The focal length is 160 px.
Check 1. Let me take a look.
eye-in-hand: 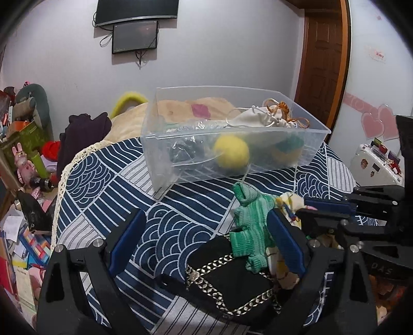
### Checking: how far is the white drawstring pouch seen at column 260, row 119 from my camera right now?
19.5cm, roughly.

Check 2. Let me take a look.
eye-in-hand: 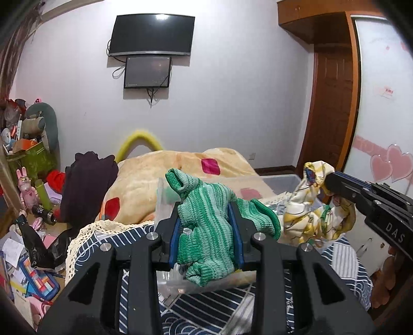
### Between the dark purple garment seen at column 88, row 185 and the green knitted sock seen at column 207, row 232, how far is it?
Approximately 62.8cm.

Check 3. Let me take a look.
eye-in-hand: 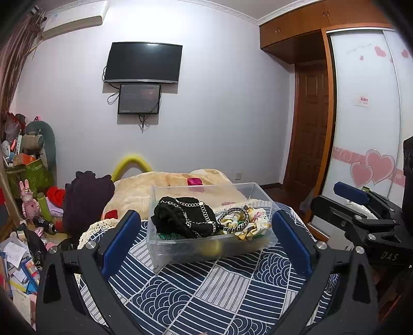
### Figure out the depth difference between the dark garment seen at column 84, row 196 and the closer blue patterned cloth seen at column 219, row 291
By about 36.1cm.

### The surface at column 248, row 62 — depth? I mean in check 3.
The depth is 161.6cm.

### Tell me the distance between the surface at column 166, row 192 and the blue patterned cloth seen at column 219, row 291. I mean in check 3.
Best guess: 23.2cm.

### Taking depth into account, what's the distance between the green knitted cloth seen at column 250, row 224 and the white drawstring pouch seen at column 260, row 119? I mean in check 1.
It comes to 13.8cm.

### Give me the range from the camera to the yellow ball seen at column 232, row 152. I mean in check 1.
Its depth is about 16.7cm.

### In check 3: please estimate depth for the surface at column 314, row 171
Depth: 175.6cm.

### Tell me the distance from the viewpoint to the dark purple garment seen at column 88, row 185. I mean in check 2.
The camera is 49.9cm from the dark purple garment seen at column 88, row 185.

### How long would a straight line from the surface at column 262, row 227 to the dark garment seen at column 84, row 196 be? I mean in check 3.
My estimate is 72.7cm.

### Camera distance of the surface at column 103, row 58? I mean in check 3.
Around 101.8cm.

